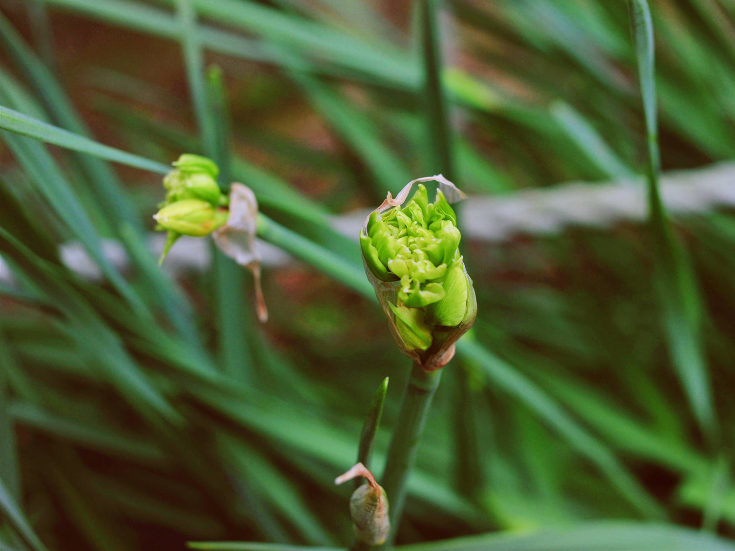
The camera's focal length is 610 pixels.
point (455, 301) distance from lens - 12 cm
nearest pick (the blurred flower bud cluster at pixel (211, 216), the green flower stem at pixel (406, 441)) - the green flower stem
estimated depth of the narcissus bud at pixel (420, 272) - 11 cm
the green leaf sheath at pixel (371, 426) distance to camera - 13 cm
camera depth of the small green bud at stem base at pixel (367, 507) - 13 cm
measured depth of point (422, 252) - 12 cm
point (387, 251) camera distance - 12 cm
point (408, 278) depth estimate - 11 cm
